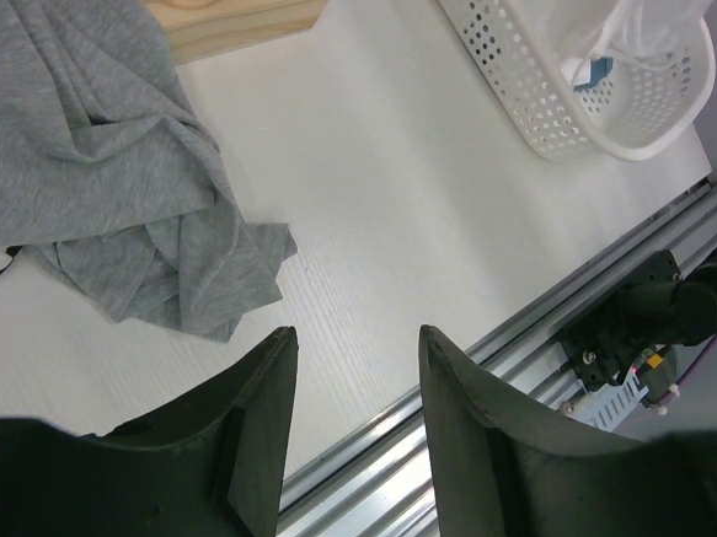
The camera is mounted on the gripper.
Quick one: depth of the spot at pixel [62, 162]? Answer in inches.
9.2 inches.
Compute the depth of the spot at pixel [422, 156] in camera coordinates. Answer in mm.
429 millimeters.
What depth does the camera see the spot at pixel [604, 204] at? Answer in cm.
52.5 centimeters.
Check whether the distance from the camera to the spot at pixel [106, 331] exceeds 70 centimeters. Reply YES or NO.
NO.
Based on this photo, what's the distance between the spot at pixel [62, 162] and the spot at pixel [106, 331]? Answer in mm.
117 millimeters.
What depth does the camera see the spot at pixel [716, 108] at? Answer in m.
0.620 meters.
